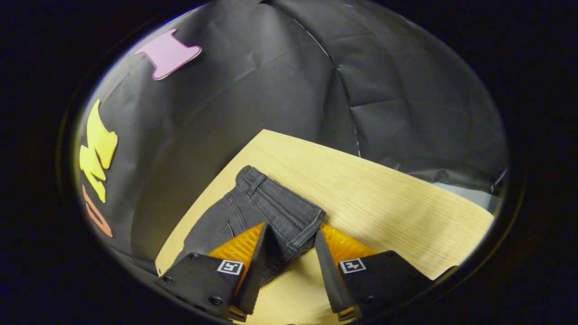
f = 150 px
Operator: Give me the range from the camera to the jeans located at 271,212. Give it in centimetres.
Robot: 15.9 cm
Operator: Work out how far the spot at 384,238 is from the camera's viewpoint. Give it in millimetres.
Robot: 88 mm
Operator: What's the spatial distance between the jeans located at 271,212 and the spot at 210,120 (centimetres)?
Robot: 34.3 cm
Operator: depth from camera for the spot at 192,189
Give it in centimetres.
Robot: 38.5 cm
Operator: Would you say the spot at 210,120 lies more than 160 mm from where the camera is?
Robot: yes
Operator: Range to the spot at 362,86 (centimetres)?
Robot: 43.1 cm
